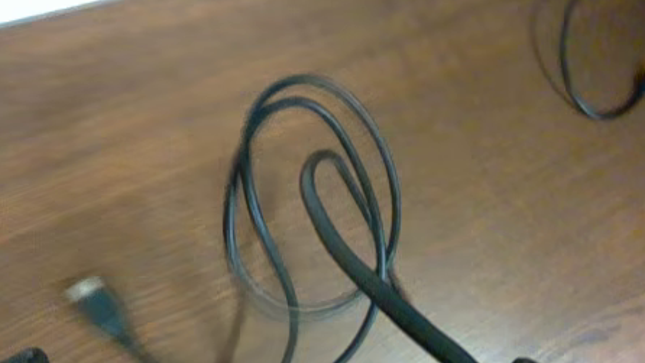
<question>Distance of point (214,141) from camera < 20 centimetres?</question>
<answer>nope</answer>
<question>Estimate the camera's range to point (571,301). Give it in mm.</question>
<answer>I'd estimate 417 millimetres.</answer>
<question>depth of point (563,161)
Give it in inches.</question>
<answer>Around 18.2 inches.</answer>
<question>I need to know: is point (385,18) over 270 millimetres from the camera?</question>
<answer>yep</answer>
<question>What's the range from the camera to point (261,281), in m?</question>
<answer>0.332 metres from the camera.</answer>
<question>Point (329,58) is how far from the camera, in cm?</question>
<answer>I'd say 40.6 centimetres.</answer>
